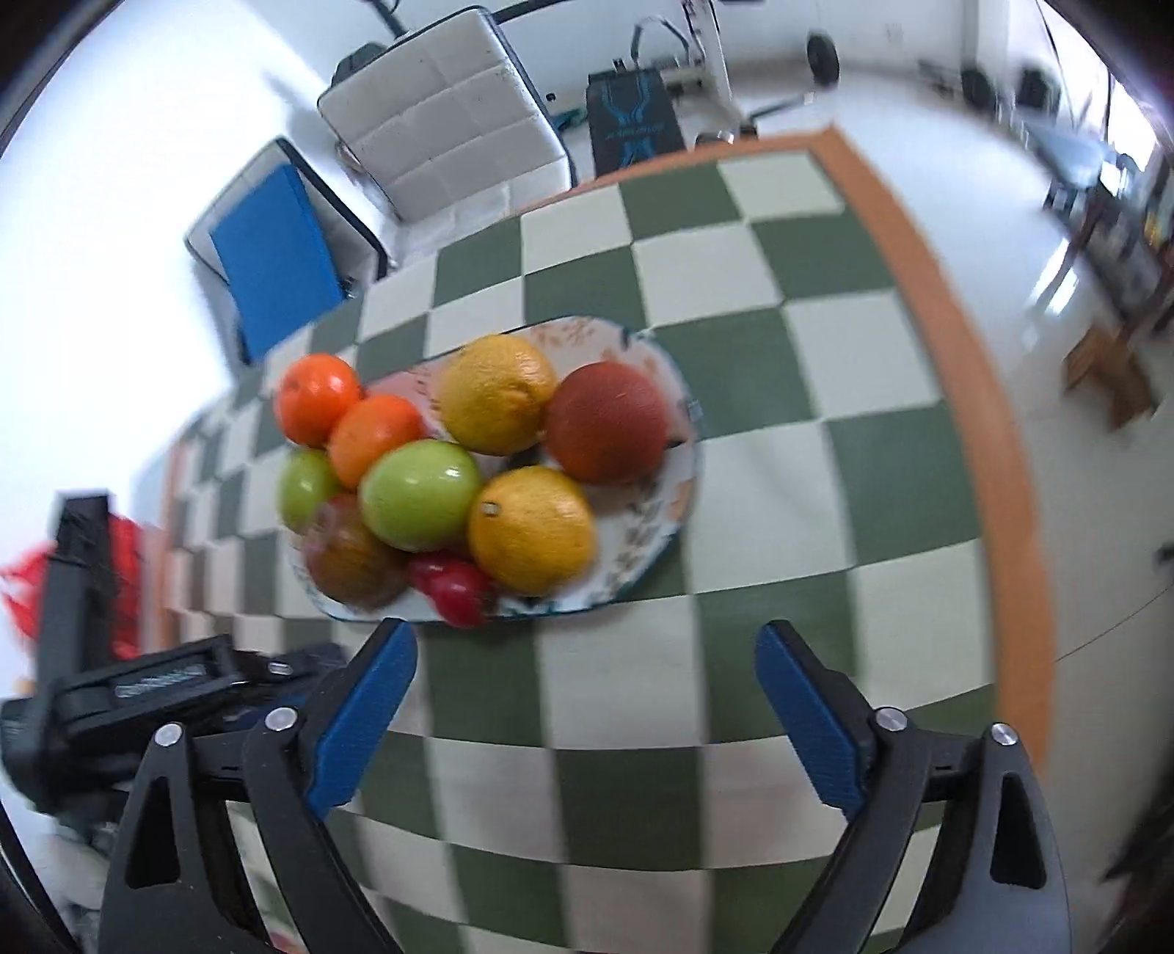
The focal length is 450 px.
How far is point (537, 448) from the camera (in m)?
0.226
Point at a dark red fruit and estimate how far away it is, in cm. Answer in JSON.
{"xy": [607, 423], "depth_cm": 17.5}
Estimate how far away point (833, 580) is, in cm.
18.2
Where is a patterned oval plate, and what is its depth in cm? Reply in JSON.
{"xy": [654, 514], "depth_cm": 20.1}
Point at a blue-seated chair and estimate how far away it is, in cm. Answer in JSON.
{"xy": [276, 257], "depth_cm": 68.6}
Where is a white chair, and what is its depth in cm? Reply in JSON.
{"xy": [448, 118], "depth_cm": 61.9}
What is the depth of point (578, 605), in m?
0.191
